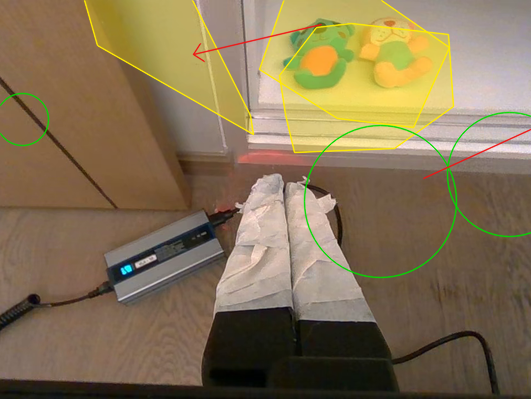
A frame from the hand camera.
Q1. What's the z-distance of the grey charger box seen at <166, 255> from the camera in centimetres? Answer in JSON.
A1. {"estimate_cm": 70.4}

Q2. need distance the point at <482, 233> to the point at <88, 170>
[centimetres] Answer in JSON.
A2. {"estimate_cm": 80.1}

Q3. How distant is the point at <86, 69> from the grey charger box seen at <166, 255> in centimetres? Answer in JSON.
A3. {"estimate_cm": 39.4}

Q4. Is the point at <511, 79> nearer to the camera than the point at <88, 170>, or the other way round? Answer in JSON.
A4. {"estimate": "point at <88, 170>"}

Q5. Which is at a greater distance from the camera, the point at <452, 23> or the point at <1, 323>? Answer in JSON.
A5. {"estimate": "point at <452, 23>"}

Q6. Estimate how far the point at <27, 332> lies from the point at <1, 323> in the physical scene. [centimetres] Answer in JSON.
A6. {"estimate_cm": 4.9}

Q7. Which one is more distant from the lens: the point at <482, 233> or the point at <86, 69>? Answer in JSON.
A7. {"estimate": "point at <482, 233>"}

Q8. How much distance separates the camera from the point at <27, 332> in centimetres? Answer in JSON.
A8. {"estimate_cm": 69.1}

